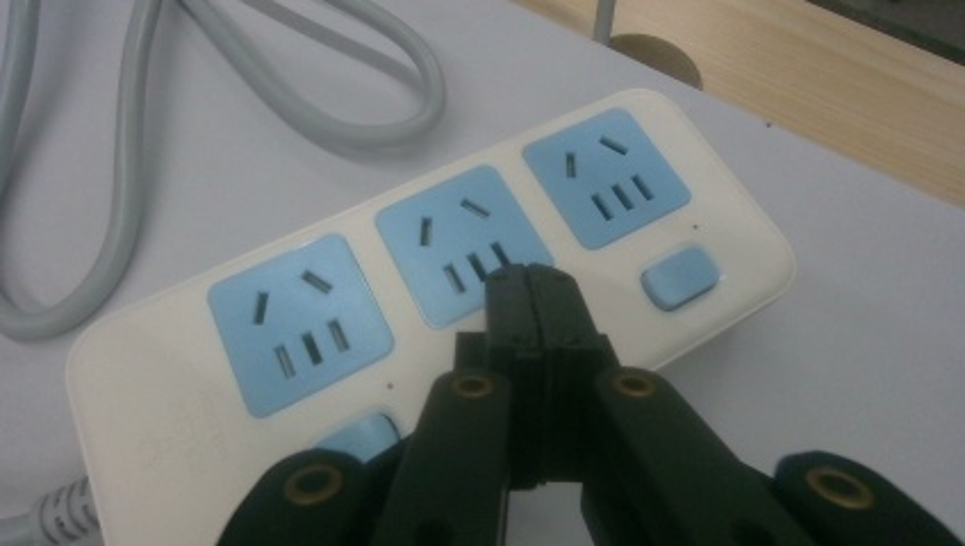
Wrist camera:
Q: I'm curious how wide the blue switch button located at (681,278) is.
A: 0.011m
Q: From where this photo was taken, how far away is the white power strip?
A: 0.110m
